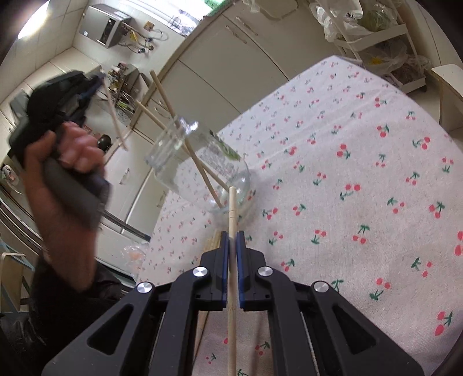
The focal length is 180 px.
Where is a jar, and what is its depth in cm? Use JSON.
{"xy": [174, 167], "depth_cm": 17.4}
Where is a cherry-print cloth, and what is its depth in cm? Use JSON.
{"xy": [357, 178], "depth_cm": 11.4}
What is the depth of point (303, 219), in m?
0.14
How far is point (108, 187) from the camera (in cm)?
12.9
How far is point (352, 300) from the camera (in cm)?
7.3
